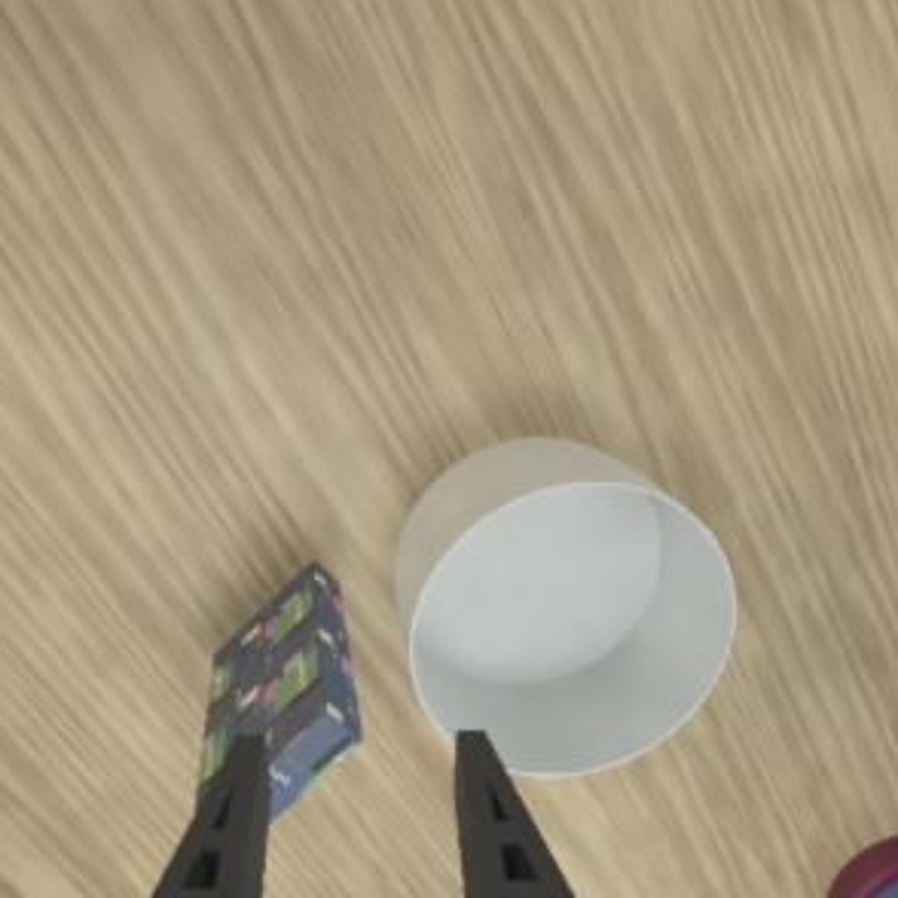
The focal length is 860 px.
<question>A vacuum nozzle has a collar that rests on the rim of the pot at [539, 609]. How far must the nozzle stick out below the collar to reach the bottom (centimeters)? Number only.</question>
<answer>6.8</answer>
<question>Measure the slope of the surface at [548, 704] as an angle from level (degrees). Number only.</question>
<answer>86</answer>
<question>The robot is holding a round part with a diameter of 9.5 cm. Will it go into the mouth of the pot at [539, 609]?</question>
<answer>Yes.</answer>
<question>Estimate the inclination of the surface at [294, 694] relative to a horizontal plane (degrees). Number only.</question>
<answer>90</answer>
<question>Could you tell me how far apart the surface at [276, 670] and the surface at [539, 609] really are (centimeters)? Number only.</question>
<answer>14.6</answer>
